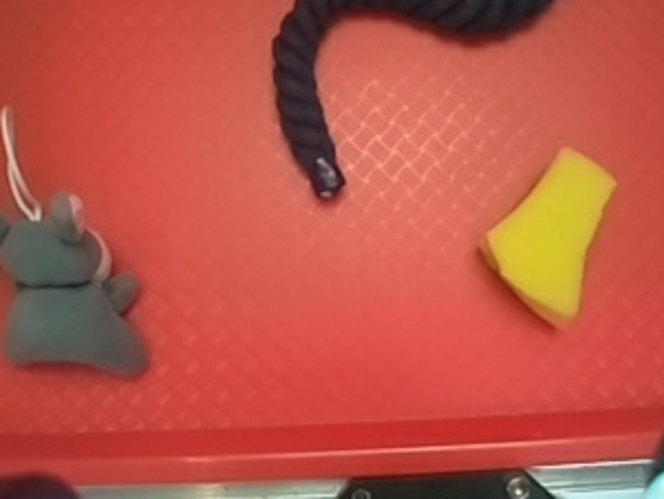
The distance between the camera and the yellow sponge at (552, 239) comes out to 11 in.
From the lens, the gray animal at (54, 283) is about 11 in away.
The segment joining the surface at (307, 332) and the yellow sponge at (552, 239) has a length of 4 in.
The distance from the camera to the surface at (475, 482) is 11 in.
distance from the gray animal at (54, 283) to the surface at (565, 407) is roughly 8 in
